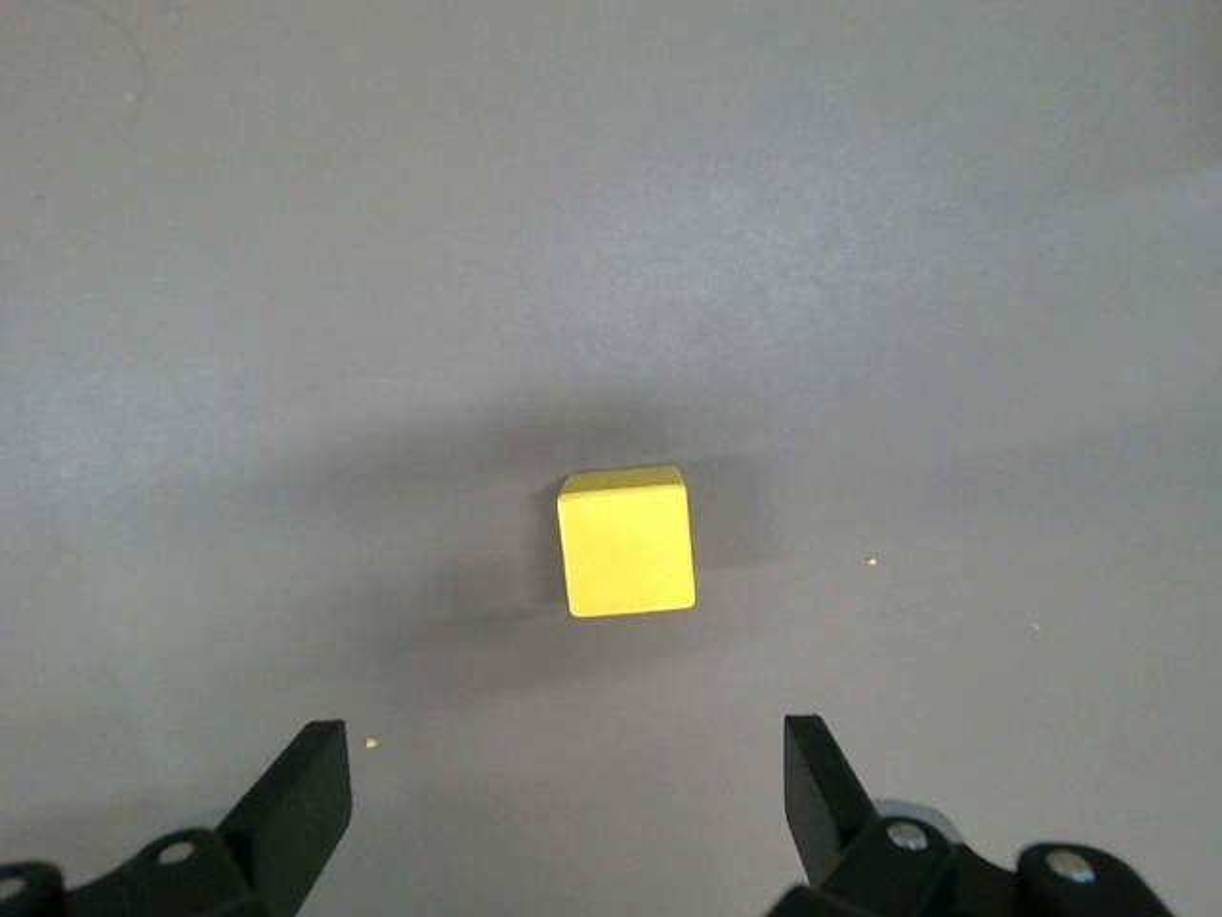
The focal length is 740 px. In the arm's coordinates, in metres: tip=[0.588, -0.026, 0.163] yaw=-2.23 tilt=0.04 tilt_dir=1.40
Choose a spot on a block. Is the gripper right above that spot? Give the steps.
Block: pixel (625, 543)
Spot straight below the gripper: (595, 574)
Error right in the image ~ 0.012 m
Error up in the image ~ 0.013 m
Image right, in the arm's axes = (cos(yaw), sin(yaw)) = (cos(-2.23), sin(-2.23)) = (-0.612, -0.790)
Image up, in the arm's axes = (-sin(yaw), cos(yaw)) = (0.790, -0.612)
Move = error right * image right + error up * image up = 0.012 * (-0.612, -0.790) + 0.013 * (0.790, -0.612) = (0.003, -0.017) m
Goal = tip + move = (0.588, -0.026) + (0.003, -0.017) = (0.591, -0.043) m
Distance to move = sqrt(0.003**2 + (-0.017)**2) = 0.017 m
Lined up (within 0.02 m)? 0.017 < 0.02, so yes
